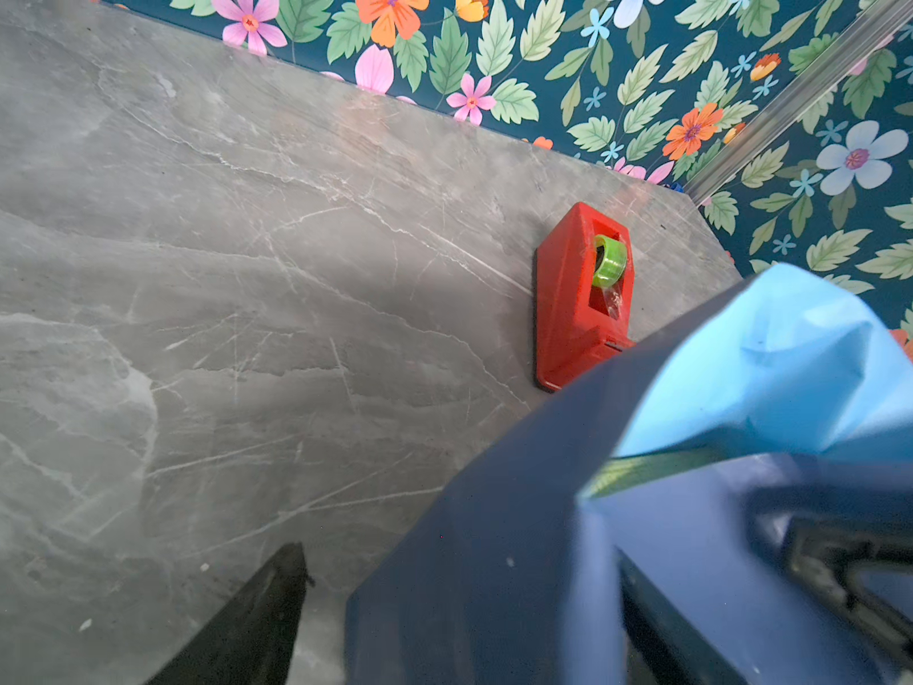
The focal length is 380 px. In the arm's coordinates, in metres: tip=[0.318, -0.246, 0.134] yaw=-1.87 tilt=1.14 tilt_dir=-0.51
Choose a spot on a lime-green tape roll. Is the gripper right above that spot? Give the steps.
Lime-green tape roll: pixel (610, 248)
Going straight down, the gripper lands at: (340, 604)
Gap right in the image ≈ 0.162 m
Gap up in the image ≈ 0.223 m
Image right, in the arm's axes = (cos(yaw), sin(yaw)) = (cos(-1.87), sin(-1.87)) = (-0.295, -0.956)
Image up, in the arm's axes = (-sin(yaw), cos(yaw)) = (0.956, -0.295)
Move = gap right × image right + gap up × image up = 0.162 × (-0.295, -0.956) + 0.223 × (0.956, -0.295) = (0.165, -0.221) m
Target = tip + move = (0.318, -0.246) + (0.165, -0.221) = (0.483, -0.467) m
Length of the move = √(0.165² + (-0.221)²) = 0.276 m
Lined up (within 0.02 m)? 0.276 ≥ 0.02, so no
